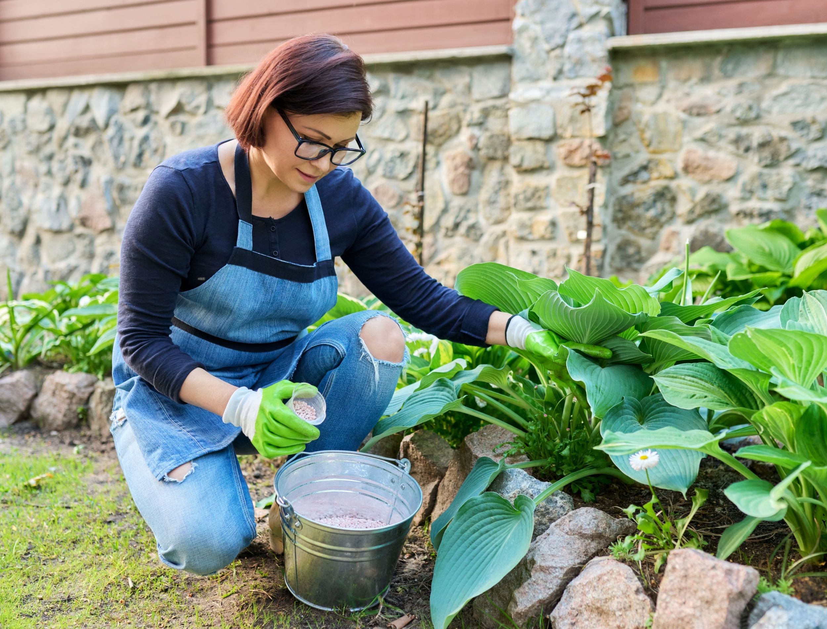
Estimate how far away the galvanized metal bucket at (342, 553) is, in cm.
138.9
